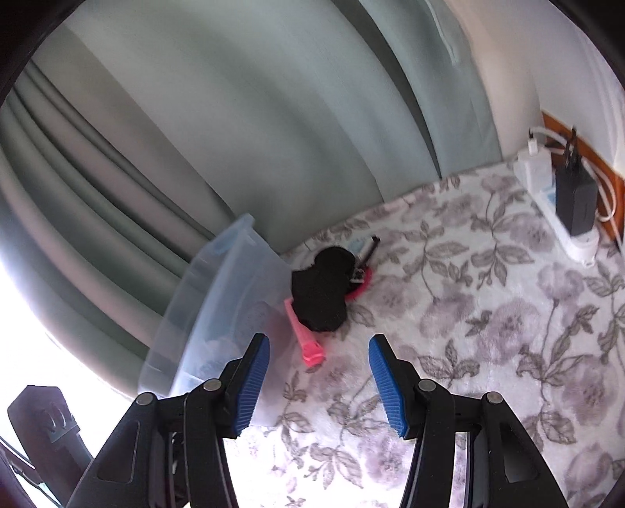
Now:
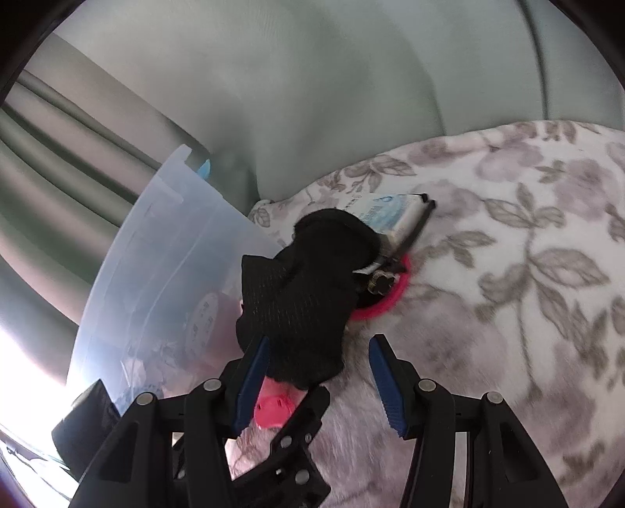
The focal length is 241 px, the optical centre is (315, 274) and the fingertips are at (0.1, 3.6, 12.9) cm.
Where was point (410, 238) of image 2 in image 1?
[368, 256]
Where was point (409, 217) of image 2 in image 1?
[367, 247]
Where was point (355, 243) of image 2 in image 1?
[344, 262]
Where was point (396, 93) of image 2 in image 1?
[356, 183]
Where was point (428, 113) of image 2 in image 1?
[373, 191]
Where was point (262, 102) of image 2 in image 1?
[284, 189]
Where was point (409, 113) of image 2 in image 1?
[363, 191]
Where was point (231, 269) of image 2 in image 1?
[272, 289]
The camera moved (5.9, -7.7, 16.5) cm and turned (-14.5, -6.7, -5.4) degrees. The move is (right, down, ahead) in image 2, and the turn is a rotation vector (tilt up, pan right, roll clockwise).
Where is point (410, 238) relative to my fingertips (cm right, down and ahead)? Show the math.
Same point in image 1: (368, 256)
Lens distortion: small
Without the rotation = (368, 256) rotated by (14.5, 6.7, 5.4) degrees = (407, 197)
Disparity in y = 197 - 238 = -41 px
Pixels from centre = 197 - 274 = -77 px
Depth = (focal length × move down - pixels from centre × move ahead) / disparity = (241 × (-7.7) - (-77) × 16.5) / (-41) = (-1855.7 - (-1270.5)) / (-41) = -585.2 / (-41) = 14.3 cm
Right of the camera ≈ 6.0 cm
Down from the camera ≈ -2.3 cm
Offset = (right, down, depth) - fingertips = (6.0, -2.3, 14.3) - (0.1, 3.6, 12.9) = (5.9, -5.9, 1.4) cm
Would closing now pinch that exact spot? no
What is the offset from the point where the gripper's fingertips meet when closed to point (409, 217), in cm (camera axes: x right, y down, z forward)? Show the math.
Same point in image 1: (367, 247)
Lens distortion: too large to triangulate
Estimated depth ≈ 14.9 cm
Right of the camera ≈ 6.3 cm
Down from the camera ≈ -3.8 cm
Offset = (right, down, depth) - fingertips = (6.3, -3.8, 14.9) - (0.1, 3.6, 12.9) = (6.2, -7.4, 2.0) cm
Would closing now pinch that exact spot? no
